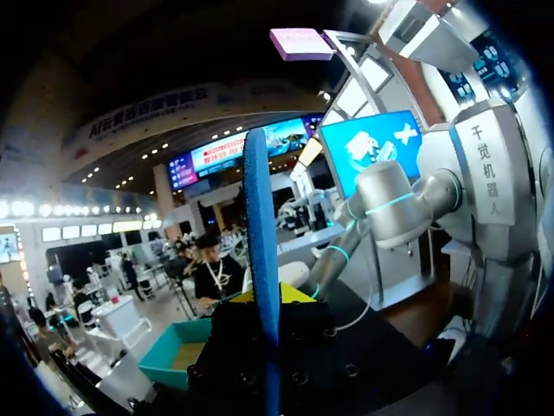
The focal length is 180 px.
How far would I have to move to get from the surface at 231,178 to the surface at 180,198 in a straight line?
6.8 ft
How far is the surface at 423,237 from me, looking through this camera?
4.9 ft
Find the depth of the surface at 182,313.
8.8 ft
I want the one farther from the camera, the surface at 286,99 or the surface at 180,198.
The surface at 180,198
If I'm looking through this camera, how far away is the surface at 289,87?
16.3 ft
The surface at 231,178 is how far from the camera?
20.7 ft
